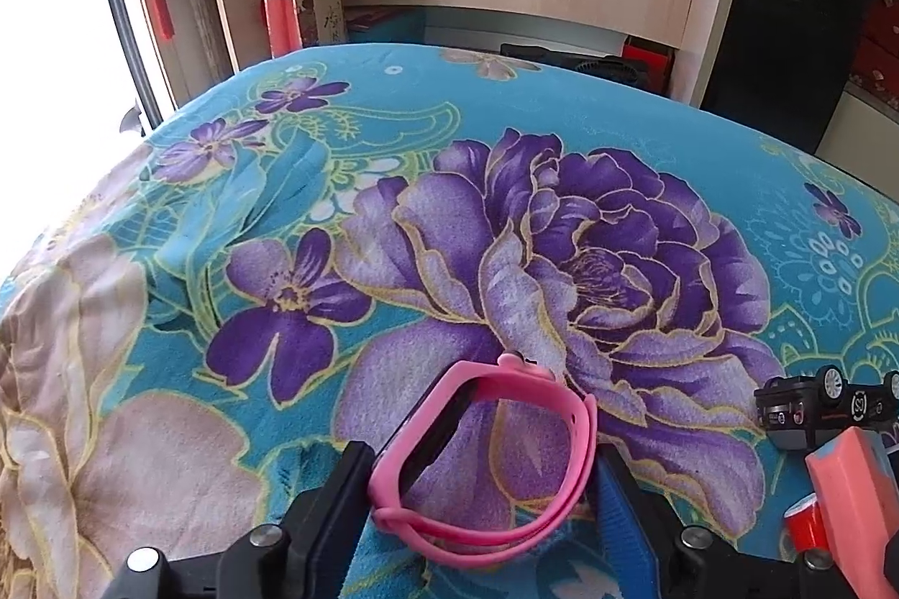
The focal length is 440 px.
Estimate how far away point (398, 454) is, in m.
0.105
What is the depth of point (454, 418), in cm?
11.8
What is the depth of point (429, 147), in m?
0.217
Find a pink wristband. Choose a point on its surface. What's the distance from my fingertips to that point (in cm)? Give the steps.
Where the fingertips would meet: at (476, 449), depth ≈ 13.1 cm
Pink wristband: at (518, 380), depth ≈ 12.3 cm
Forward = object depth - fingertip depth = 12.3 - 13.1 = -0.8 cm
Right of the fingertips ≈ 1.2 cm
Down from the fingertips ≈ -2.2 cm
Straight-line distance = √(forward² + right² + down²) = √((-0.8)² + 1.2² + (-2.2)²) = 2.6 cm
